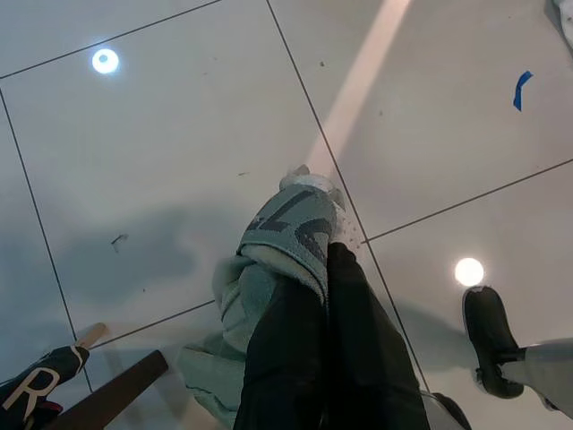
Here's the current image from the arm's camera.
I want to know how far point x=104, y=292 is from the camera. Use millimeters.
~663 millimeters

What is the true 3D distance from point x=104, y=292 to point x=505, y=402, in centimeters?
~74 centimeters

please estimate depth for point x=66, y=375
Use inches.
~17 inches

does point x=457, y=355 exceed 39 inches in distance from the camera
no

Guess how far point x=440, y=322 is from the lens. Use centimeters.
~66 centimeters

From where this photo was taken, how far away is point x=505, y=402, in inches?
~25 inches

